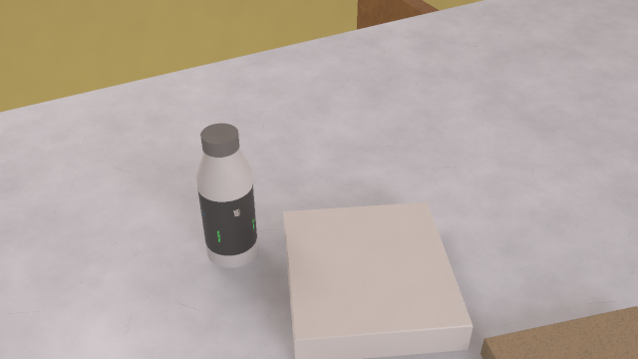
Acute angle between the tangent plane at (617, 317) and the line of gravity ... 90 degrees
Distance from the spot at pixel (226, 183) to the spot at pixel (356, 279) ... 13.0 cm
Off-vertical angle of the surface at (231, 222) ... 0 degrees
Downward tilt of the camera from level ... 38 degrees
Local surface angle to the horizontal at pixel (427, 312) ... 0 degrees
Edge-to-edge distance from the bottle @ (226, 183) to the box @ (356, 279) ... 2.5 cm
